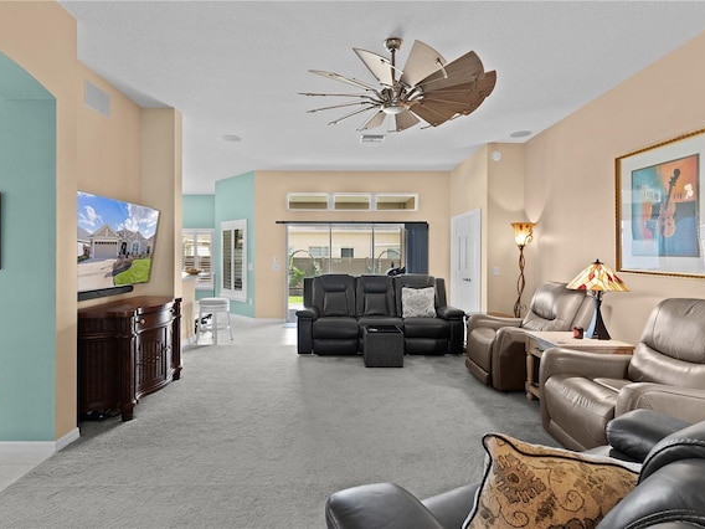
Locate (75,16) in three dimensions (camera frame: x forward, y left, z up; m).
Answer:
(3.16, 1.99, 1.78)

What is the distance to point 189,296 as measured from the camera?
6639 mm

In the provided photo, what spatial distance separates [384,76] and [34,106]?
243 centimetres

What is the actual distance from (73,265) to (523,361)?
158 inches

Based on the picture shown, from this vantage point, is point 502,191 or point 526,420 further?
point 502,191

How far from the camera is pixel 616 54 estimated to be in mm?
3711

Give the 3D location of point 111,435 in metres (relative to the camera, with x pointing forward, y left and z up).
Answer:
(3.34, 1.83, -1.29)

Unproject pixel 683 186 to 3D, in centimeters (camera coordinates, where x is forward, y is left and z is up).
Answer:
(348, -256, 60)

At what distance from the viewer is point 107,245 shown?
13.3 feet

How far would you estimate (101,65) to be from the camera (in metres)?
4.02

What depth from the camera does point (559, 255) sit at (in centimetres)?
561

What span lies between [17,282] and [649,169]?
498 cm

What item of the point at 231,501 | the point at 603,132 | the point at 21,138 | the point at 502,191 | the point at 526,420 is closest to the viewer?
the point at 231,501

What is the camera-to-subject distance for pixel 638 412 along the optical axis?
5.38 ft

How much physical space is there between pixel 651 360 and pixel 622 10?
2401 millimetres

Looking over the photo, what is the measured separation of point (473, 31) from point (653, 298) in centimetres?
269

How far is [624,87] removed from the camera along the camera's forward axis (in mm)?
4279

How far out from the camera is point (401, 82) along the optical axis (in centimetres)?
324

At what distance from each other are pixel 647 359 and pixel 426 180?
6409 millimetres

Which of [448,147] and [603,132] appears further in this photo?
[448,147]

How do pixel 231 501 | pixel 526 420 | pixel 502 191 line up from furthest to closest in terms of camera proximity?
pixel 502 191, pixel 526 420, pixel 231 501

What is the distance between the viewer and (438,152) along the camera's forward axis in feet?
23.9
